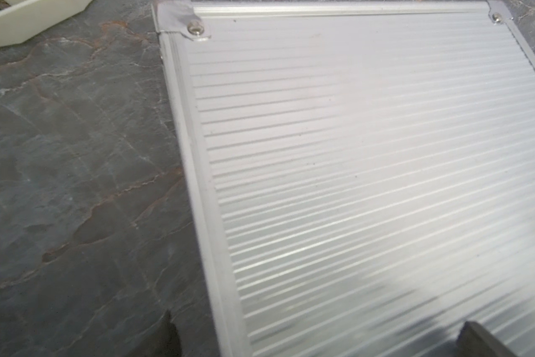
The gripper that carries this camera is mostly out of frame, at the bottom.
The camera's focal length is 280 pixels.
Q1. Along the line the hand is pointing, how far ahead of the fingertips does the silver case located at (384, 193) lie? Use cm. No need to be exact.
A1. Around 4 cm forward.

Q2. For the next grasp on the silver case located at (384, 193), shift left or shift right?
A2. Hmm, right.

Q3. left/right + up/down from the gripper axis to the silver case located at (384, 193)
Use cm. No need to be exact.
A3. Move 3 cm right and 3 cm up.

